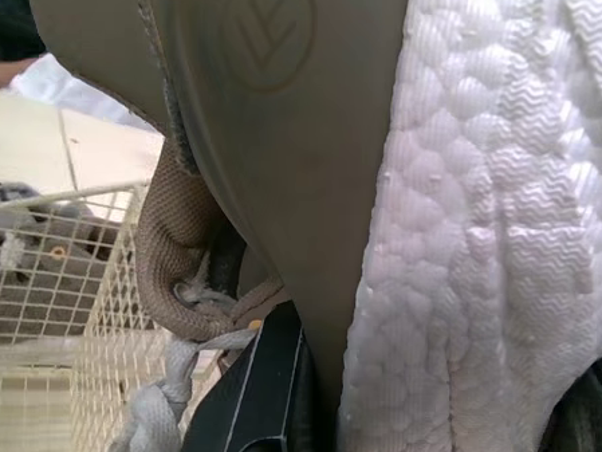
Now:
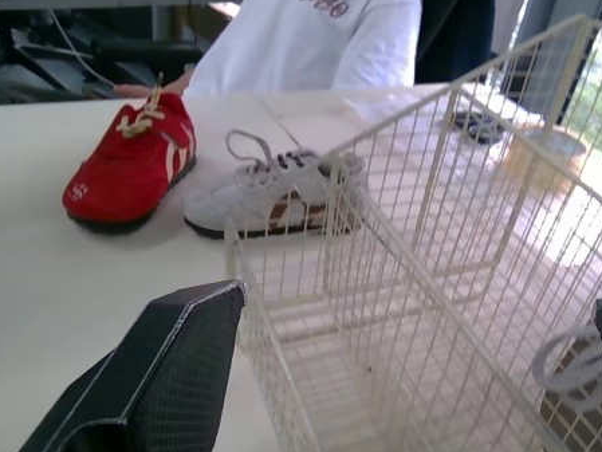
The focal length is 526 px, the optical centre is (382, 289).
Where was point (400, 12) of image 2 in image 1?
hidden
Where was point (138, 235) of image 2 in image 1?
out of view
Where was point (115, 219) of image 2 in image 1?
out of view
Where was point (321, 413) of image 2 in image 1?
out of view
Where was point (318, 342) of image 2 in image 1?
out of view
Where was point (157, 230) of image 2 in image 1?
out of view
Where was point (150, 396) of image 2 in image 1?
on the gripper
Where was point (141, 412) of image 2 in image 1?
on the gripper
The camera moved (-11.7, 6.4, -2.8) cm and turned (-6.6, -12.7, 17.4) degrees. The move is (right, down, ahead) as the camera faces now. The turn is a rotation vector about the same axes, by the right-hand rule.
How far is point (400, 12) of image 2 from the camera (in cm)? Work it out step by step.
Same point in image 1: hidden, so can't triangulate
Depth ≈ 86.5 cm
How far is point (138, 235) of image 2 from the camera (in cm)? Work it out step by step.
Same point in image 1: out of view, so can't triangulate
Depth ≈ 44.4 cm
